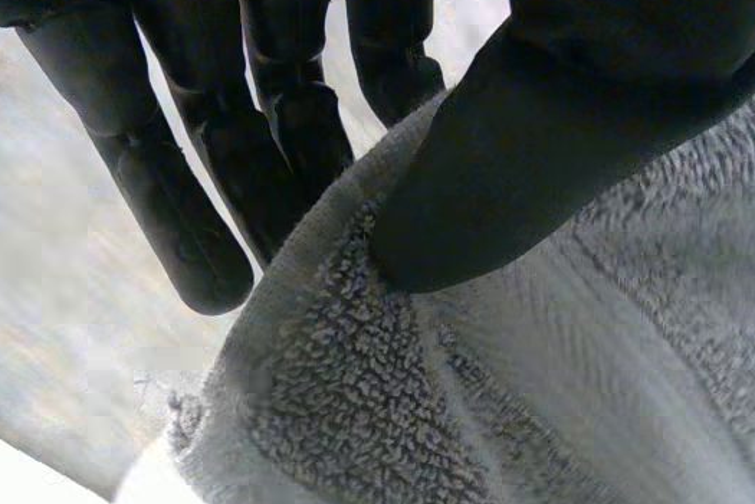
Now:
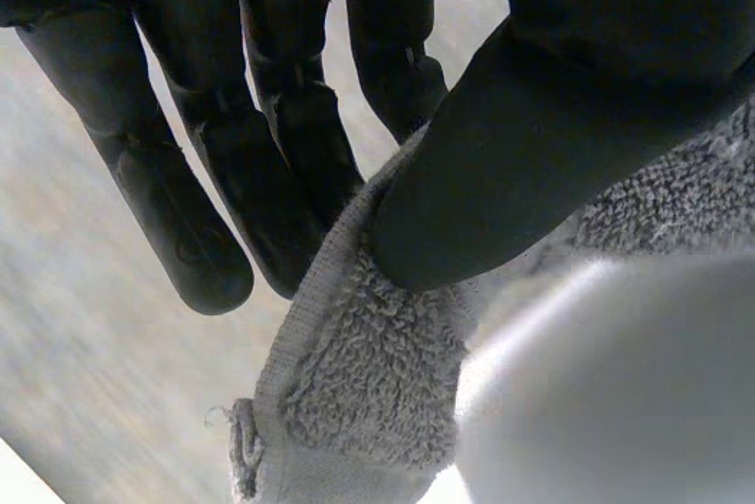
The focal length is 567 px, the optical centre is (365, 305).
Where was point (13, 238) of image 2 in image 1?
out of view
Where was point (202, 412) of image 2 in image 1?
[100, 336]
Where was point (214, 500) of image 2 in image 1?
[125, 407]
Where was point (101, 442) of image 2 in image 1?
[9, 376]
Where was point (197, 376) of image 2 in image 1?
[91, 306]
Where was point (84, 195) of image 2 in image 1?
out of view
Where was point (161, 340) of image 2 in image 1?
[51, 279]
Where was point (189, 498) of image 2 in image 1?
[101, 409]
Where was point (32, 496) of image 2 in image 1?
out of view
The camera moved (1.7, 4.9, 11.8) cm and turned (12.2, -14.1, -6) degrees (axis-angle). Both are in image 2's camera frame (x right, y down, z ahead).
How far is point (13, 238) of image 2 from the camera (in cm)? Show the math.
In image 1: out of view, so can't triangulate
Depth by eye ~ 55.6 cm
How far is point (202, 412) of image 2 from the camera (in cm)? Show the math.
In image 1: (100, 336)
Lens distortion: small
Corrected for the turn = (100, 336) rotated by (-12.2, 14.1, 6) degrees = (243, 433)
Shift in x = 243 - 202 = 41 px
Pixels from centre = 243 - 365 = -122 px
Depth = (focal length * move right - pixels from centre * move ahead) / shift = (567 * 1.7 - (-122) * 11.8) / 41 = (963.9 - (-1439.6)) / 41 = 2403.5 / 41 = 58.6 cm
